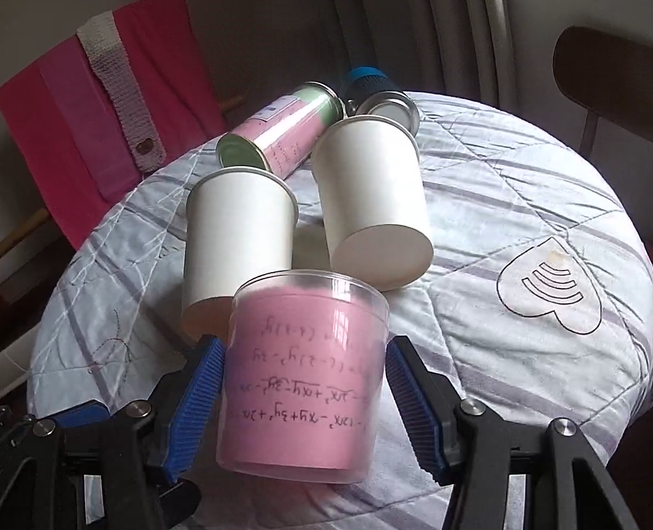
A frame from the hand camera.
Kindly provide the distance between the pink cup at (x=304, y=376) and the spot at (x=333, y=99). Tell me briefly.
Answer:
Straight line: 31.2 centimetres.
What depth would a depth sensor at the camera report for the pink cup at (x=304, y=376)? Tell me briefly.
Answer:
Its depth is about 9.9 centimetres.
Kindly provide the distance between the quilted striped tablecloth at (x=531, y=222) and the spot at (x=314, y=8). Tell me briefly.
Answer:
Straight line: 143.7 centimetres.
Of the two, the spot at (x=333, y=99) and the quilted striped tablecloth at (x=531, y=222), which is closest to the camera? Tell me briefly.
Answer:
That would be the quilted striped tablecloth at (x=531, y=222).
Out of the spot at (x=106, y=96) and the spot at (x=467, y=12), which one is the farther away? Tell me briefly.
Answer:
The more distant is the spot at (x=106, y=96).
